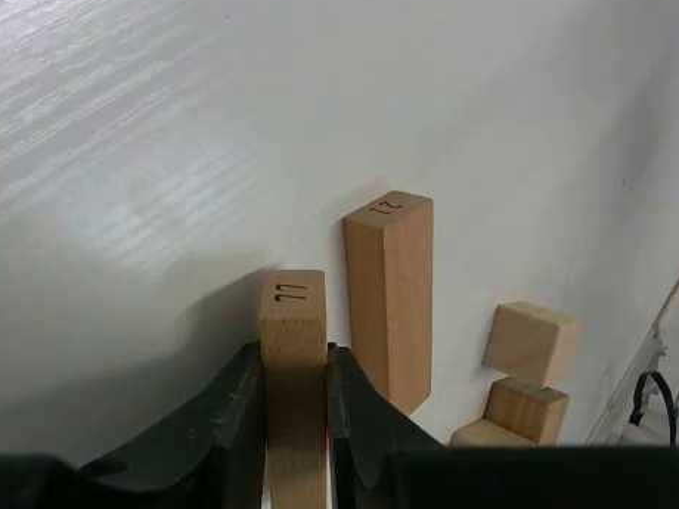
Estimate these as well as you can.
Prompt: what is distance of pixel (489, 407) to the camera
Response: 0.285 meters

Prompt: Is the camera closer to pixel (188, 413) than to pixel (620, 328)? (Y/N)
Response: Y

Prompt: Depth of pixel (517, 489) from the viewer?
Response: 0.032 meters

